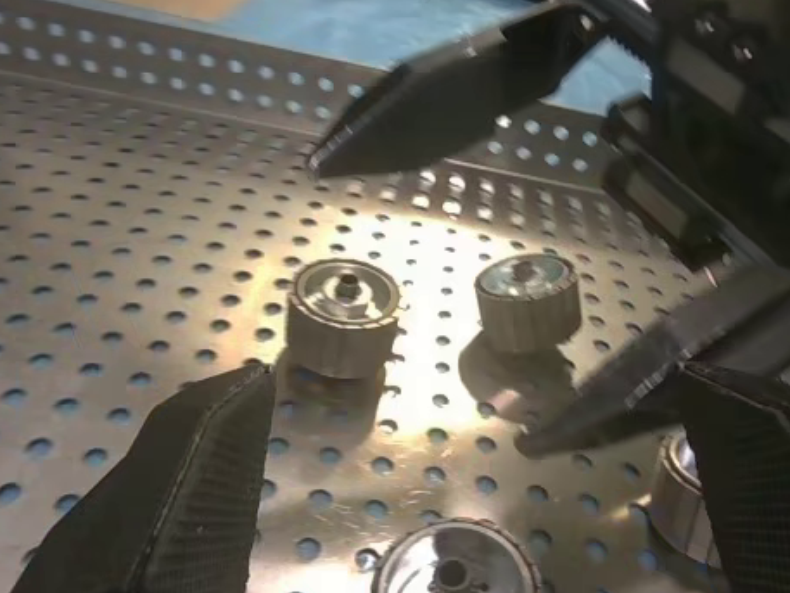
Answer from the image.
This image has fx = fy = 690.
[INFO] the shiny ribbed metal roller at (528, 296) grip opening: 33 mm
